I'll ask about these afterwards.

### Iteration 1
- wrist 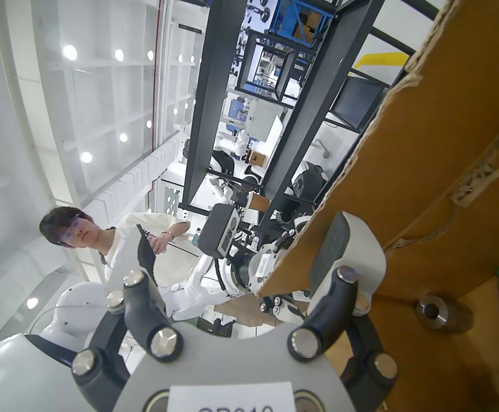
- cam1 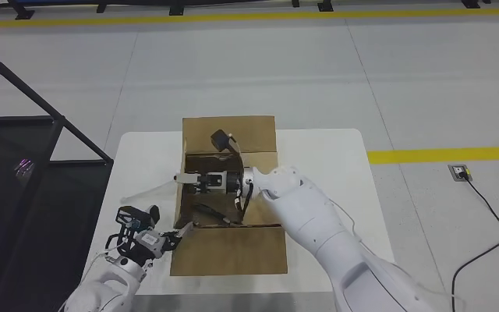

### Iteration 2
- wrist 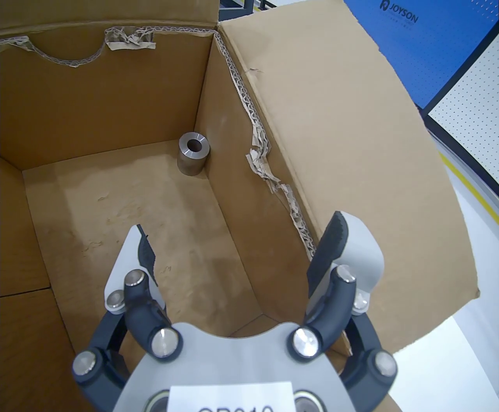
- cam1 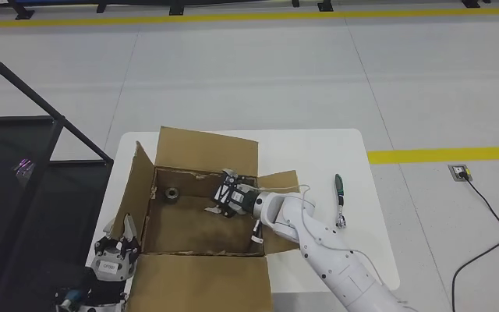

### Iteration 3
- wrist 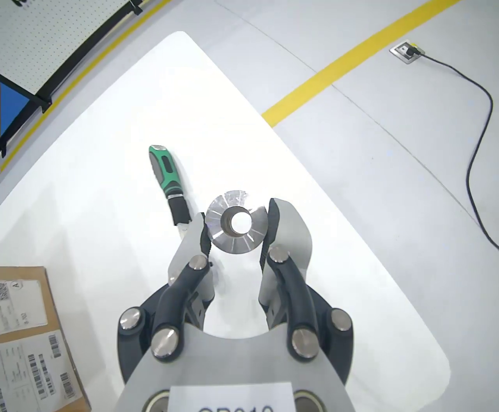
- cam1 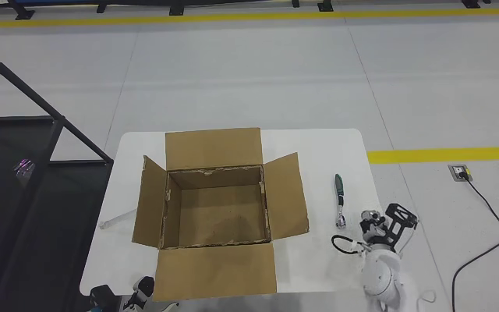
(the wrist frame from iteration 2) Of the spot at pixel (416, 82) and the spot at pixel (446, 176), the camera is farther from the spot at pixel (416, 82).
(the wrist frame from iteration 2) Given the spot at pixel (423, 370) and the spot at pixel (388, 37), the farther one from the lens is the spot at pixel (388, 37).
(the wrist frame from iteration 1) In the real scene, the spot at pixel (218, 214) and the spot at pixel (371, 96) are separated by 151.6cm, point to point.
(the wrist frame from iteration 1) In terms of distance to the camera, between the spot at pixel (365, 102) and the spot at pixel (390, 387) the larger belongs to the spot at pixel (365, 102).
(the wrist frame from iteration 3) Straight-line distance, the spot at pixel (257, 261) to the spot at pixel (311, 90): 96.9cm.
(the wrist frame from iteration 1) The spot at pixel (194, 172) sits 69.4cm from the camera.
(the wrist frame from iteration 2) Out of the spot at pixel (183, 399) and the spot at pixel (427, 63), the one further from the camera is the spot at pixel (427, 63).
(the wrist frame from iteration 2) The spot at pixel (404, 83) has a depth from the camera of 160.7cm.
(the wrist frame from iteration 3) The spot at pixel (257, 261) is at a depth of 20.8cm.
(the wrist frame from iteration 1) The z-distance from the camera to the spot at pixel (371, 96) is 119.6cm.
